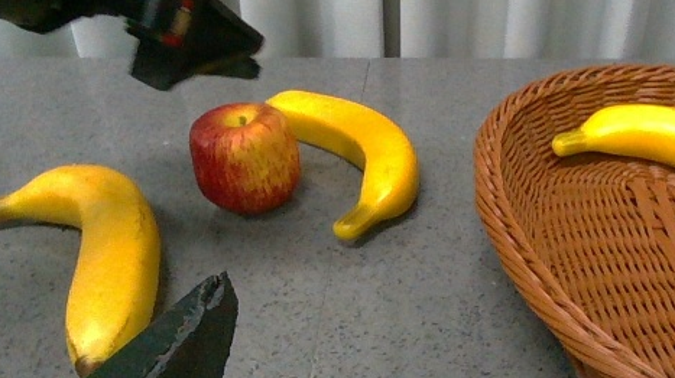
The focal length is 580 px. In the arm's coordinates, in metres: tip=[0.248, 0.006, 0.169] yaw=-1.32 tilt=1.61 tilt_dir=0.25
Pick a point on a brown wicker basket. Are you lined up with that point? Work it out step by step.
Brown wicker basket: pixel (607, 240)
Going straight down, the gripper lands: below the picture
Gap right in the picture: about 0.109 m
Gap up in the picture: about 0.200 m
Picture right, in the arm's axes = (cos(yaw), sin(yaw)) = (cos(-1.32), sin(-1.32)) = (0.248, -0.969)
Picture up, in the arm's axes = (-sin(yaw), cos(yaw)) = (0.969, 0.248)
Move = gap right * picture right + gap up * picture up = 0.109 * (0.248, -0.969) + 0.200 * (0.969, 0.248) = (0.221, -0.056) m
Target = tip + move = (0.248, 0.006) + (0.221, -0.056) = (0.469, -0.050) m
Distance to move = sqrt(0.221^2 + (-0.056)^2) = 0.228 m
Lined up (within 0.02 m)? 0.228 >= 0.02, so no
